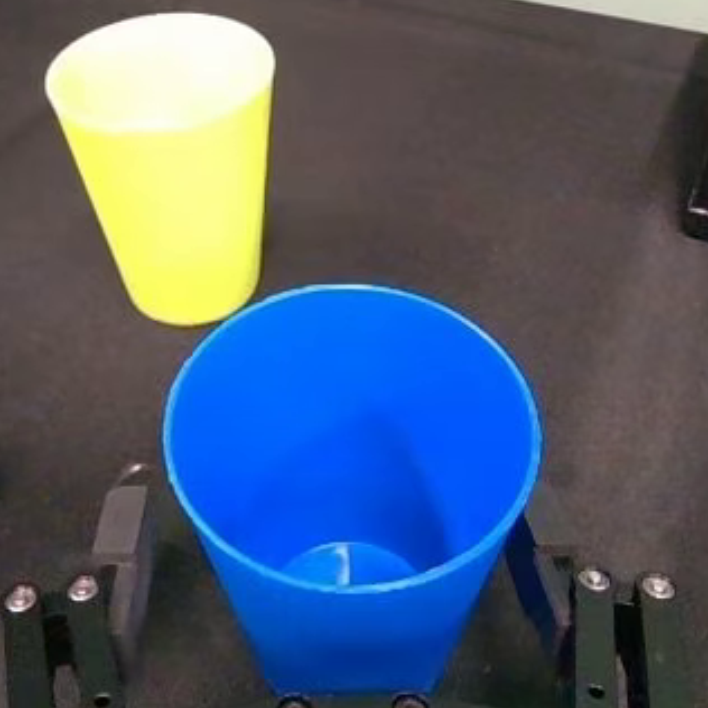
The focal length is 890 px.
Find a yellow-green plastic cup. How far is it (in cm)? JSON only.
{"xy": [169, 171], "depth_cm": 23.3}
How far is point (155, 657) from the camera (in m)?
0.203
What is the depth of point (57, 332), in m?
0.284
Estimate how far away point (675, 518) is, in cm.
22.2
